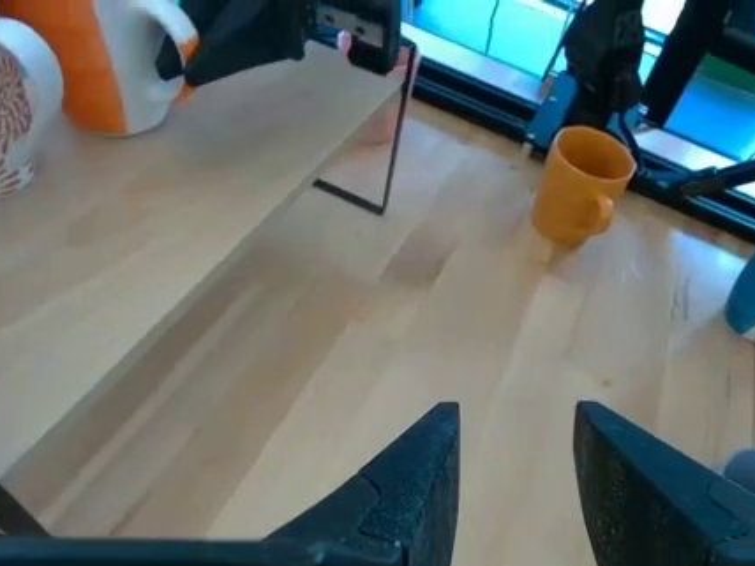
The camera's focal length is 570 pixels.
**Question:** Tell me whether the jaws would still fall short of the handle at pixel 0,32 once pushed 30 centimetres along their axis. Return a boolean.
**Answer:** false

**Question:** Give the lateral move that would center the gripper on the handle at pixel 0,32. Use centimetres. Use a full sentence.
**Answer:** Measured left/right from the fingertips, the handle at pixel 0,32 sits 21.6 centimetres to the left.

